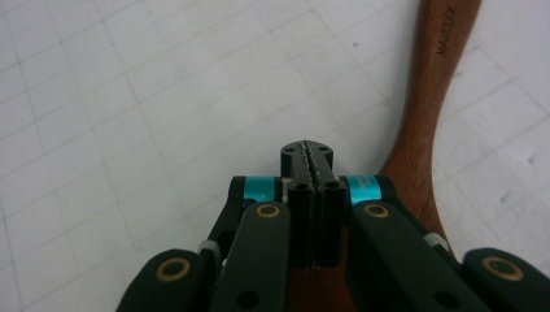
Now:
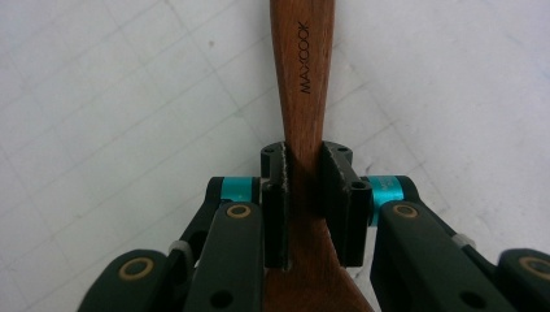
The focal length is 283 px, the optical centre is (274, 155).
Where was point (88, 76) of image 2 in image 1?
[238, 68]
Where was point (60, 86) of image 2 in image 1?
[211, 76]
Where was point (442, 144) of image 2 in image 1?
out of view
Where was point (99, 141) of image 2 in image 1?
[244, 123]
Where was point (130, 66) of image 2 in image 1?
[278, 61]
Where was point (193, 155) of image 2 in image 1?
[340, 139]
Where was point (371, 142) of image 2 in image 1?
[530, 132]
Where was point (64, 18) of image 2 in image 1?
[221, 24]
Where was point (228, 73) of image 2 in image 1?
[373, 68]
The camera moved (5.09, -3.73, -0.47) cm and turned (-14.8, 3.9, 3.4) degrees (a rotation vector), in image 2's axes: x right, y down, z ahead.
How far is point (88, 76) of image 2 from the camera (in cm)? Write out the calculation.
Same point in image 1: (238, 68)
Lens distortion: small
With the camera's turn undone = (238, 68) rotated by (14.8, -3.9, -3.4) degrees = (204, -19)
Disparity in x = 204 - 88 = 116 px
Pixels from centre = 204 - 274 = -70 px
Depth = (focal length × move right - pixels from centre × move ahead) / disparity = (283 × 5.09 - (-70) × (-0.47)) / 116 = (1440.47 - 32.9) / 116 = 1407.57 / 116 = 12.1 cm
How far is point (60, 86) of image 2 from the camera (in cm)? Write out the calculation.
Same point in image 1: (211, 76)
Lens distortion: small
With the camera's turn undone = (211, 76) rotated by (14.8, -3.9, -3.4) degrees = (174, -8)
Disparity in x = 174 - 60 = 114 px
Pixels from centre = 174 - 274 = -100 px
Depth = (focal length × move right - pixels from centre × move ahead) / disparity = (283 × 5.09 - (-100) × (-0.47)) / 114 = (1440.47 - 47) / 114 = 1393.47 / 114 = 12.2 cm
